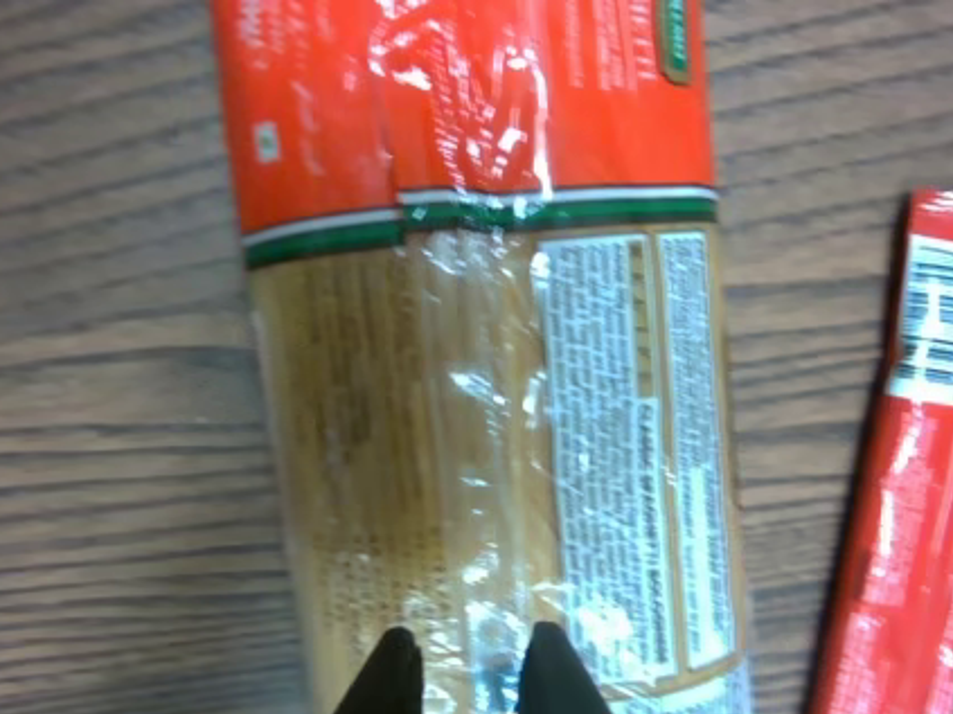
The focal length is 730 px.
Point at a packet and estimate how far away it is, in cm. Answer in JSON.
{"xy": [469, 138], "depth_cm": 10.7}
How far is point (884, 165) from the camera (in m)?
0.149
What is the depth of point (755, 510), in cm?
15.5
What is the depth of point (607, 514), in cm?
11.9
